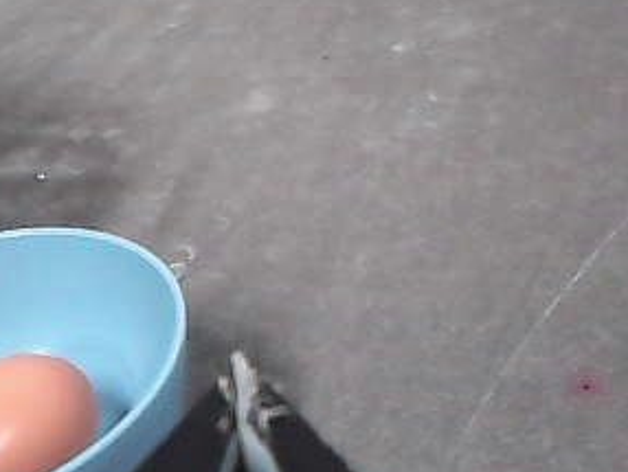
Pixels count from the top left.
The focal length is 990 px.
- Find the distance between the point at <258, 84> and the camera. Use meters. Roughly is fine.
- 0.51 meters
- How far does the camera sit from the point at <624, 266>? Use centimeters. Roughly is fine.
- 35 centimeters
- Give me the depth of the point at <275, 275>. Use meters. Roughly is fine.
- 0.37 meters
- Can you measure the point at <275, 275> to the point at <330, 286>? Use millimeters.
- 22 millimeters
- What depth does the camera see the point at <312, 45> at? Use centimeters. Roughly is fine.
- 54 centimeters
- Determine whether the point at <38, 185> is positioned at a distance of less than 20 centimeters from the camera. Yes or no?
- No
